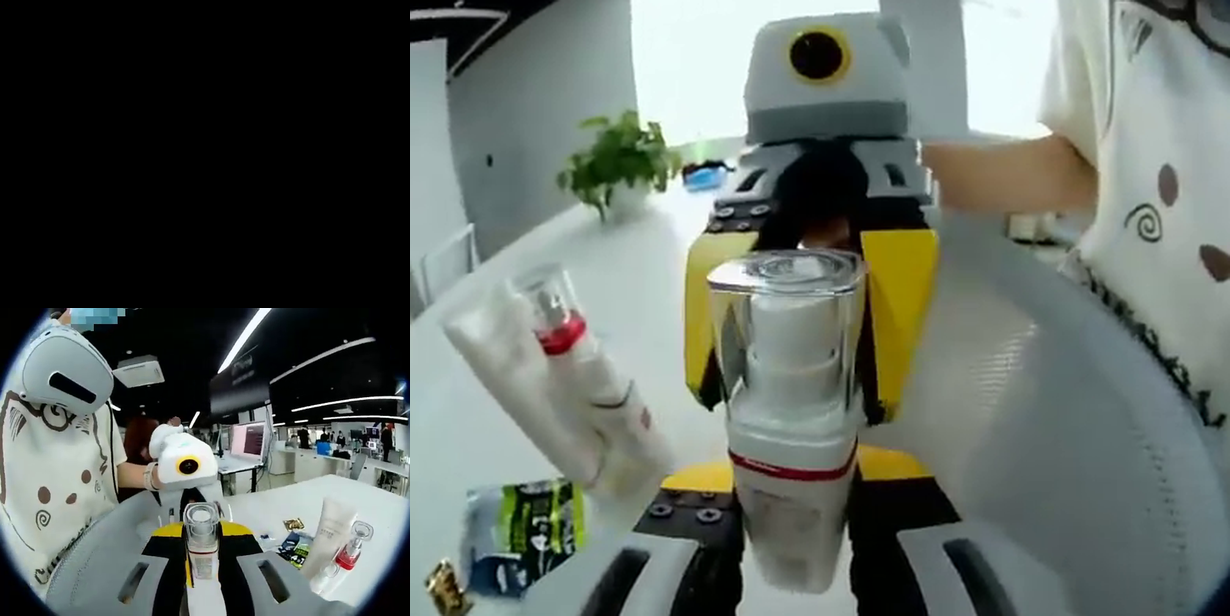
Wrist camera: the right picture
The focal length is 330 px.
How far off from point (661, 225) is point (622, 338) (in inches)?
19.56

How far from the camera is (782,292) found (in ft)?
0.189

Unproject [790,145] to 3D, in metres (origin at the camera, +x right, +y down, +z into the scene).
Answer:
(-0.013, -0.078, 0.147)

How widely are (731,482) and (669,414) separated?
0.225 meters

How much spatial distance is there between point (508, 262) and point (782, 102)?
1.078m

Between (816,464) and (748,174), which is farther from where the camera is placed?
(748,174)

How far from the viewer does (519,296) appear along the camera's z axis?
13.7 cm

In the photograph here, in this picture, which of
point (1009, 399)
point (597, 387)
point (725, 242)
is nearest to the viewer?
point (725, 242)

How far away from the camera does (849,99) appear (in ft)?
0.419

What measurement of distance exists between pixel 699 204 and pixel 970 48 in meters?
2.298

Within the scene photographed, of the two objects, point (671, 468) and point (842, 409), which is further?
point (671, 468)

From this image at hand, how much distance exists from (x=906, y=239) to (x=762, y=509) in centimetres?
8.3

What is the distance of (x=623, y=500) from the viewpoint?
0.196 meters

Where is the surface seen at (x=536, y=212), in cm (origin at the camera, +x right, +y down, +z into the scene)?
(-249.2, -83.3, 206.2)

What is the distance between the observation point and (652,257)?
59.4 cm

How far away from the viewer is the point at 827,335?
0.197 feet

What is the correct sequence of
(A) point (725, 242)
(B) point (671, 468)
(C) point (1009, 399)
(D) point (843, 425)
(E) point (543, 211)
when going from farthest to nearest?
(E) point (543, 211) → (C) point (1009, 399) → (B) point (671, 468) → (A) point (725, 242) → (D) point (843, 425)

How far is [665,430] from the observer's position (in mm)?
260

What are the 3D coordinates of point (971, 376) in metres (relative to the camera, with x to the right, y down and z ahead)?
(0.150, 0.067, 0.300)

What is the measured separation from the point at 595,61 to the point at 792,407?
2919mm

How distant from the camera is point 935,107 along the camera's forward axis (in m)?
1.960

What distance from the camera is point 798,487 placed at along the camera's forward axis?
6.8 centimetres
